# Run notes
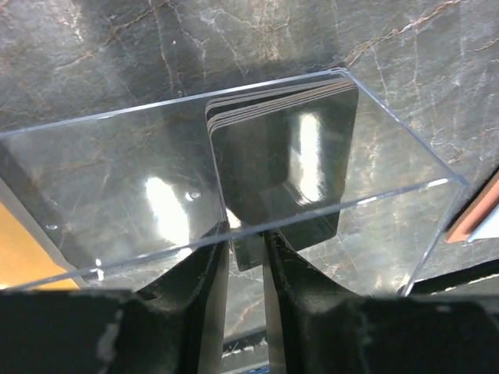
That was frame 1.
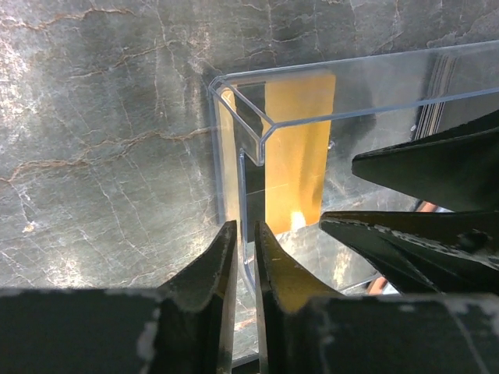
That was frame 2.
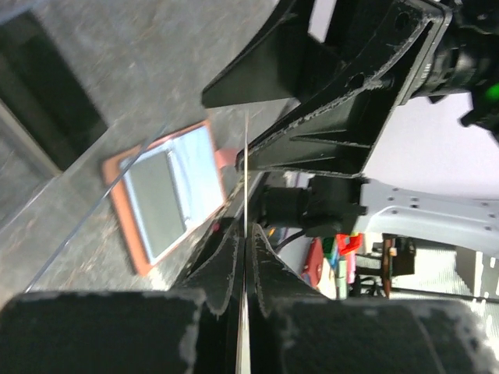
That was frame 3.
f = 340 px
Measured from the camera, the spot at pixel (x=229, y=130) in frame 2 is 165 mm away.
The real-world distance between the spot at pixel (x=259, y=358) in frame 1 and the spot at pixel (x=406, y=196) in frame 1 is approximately 209 mm.
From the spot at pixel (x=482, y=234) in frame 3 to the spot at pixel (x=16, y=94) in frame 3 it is 481 mm.
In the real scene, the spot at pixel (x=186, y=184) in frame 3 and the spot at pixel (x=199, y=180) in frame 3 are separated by 25 mm, point to point.
